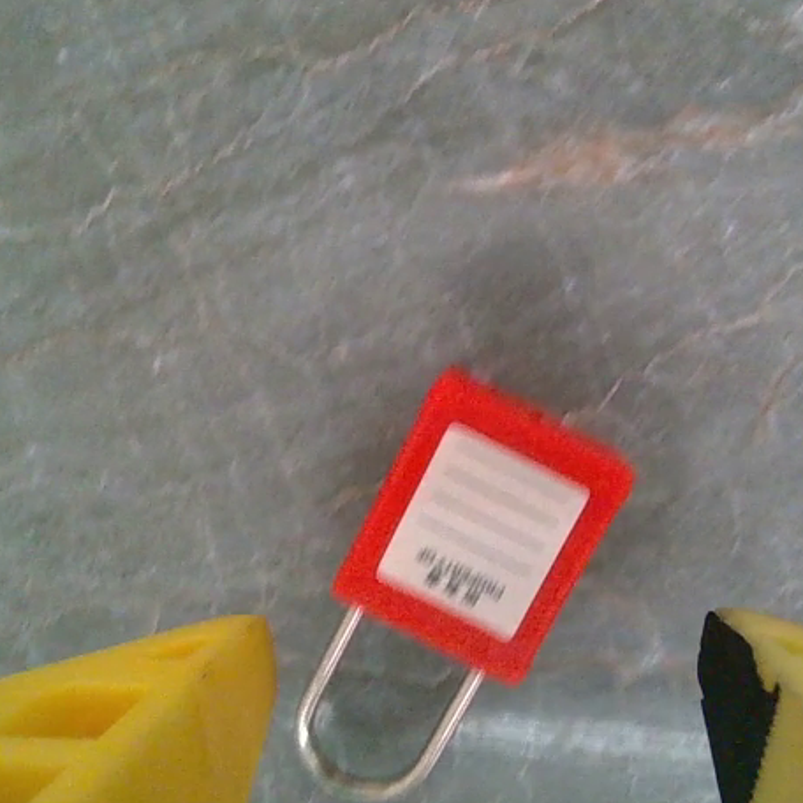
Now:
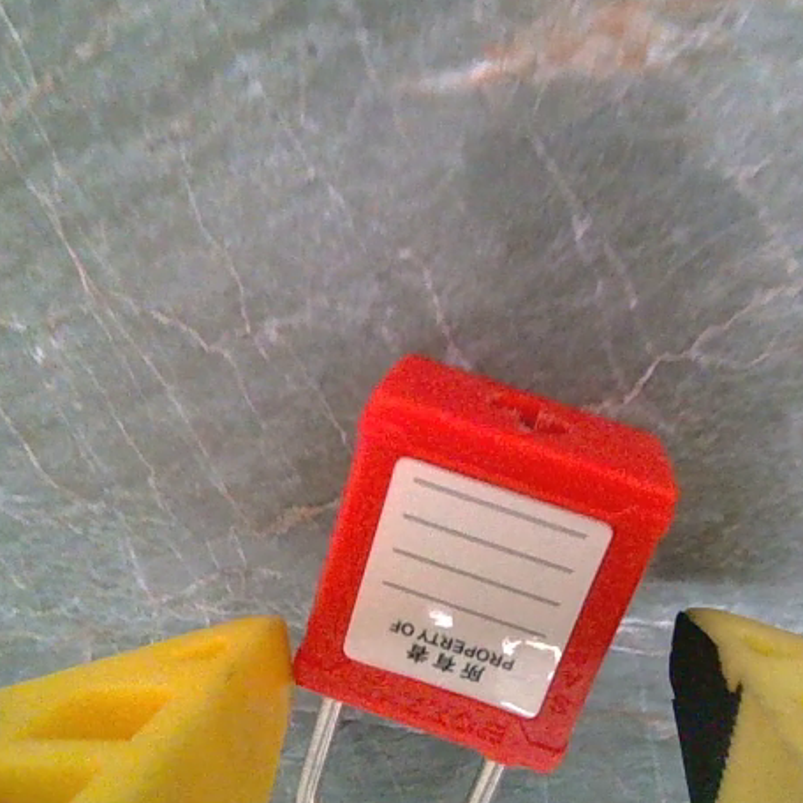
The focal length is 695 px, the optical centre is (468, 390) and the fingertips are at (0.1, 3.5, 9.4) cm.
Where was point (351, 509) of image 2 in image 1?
[408, 461]
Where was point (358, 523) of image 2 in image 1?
[410, 471]
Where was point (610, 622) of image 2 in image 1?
[577, 566]
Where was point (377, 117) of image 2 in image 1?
[433, 204]
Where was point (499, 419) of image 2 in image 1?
[518, 408]
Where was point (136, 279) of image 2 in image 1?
[243, 309]
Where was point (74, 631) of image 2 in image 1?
[146, 600]
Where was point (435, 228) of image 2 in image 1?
[469, 280]
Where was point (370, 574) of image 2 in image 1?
[410, 512]
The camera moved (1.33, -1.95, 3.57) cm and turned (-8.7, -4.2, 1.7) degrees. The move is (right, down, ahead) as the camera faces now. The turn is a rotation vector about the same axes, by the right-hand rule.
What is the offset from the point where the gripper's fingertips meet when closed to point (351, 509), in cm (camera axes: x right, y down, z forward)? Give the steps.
Same point in image 1: (408, 461)
Lens distortion: small
Without the rotation = (408, 461) rotated by (8.7, 4.2, -1.7) degrees = (460, 356)
Shift in y = 356 - 509 = -153 px
Pixels from centre = 356 - 390 = -34 px
Depth = (focal length · move down - pixels from centre · move ahead) / shift = (695 · (-1.95) - (-34) · 3.57) / (-153) = (-1355.25 - (-121.38)) / (-153) = -1233.87 / (-153) = 8.1 cm
Right of the camera = (x - centre x) · depth / focal length = (351 - 468) · 8.1 / 695 = -1.4 cm
Down from the camera = (y - centre y) · depth / focal length = (509 - 390) · 8.1 / 695 = 1.4 cm
From the fingertips = (right, down, depth) - fingertips = (-1.4, 1.4, 8.1) - (0.1, 3.5, 9.4) = (-1.5, -2.1, -1.3) cm
Between the fingers? no
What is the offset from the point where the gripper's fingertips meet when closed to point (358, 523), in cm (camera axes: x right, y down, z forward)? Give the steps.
Same point in image 1: (410, 471)
Lens distortion: small
Without the rotation = (410, 471) rotated by (8.7, 4.2, -1.7) degrees = (462, 366)
Shift in y = 366 - 523 = -157 px
Pixels from centre = 366 - 390 = -24 px
Depth = (focal length · move down - pixels from centre · move ahead) / shift = (695 · (-1.95) - (-24) · 3.57) / (-157) = (-1355.25 - (-85.68)) / (-157) = -1269.57 / (-157) = 8.1 cm
Right of the camera = (x - centre x) · depth / focal length = (358 - 468) · 8.1 / 695 = -1.3 cm
Down from the camera = (y - centre y) · depth / focal length = (523 - 390) · 8.1 / 695 = 1.6 cm
From the fingertips = (right, down, depth) - fingertips = (-1.3, 1.6, 8.1) - (0.1, 3.5, 9.4) = (-1.4, -1.9, -1.3) cm
Between the fingers? no
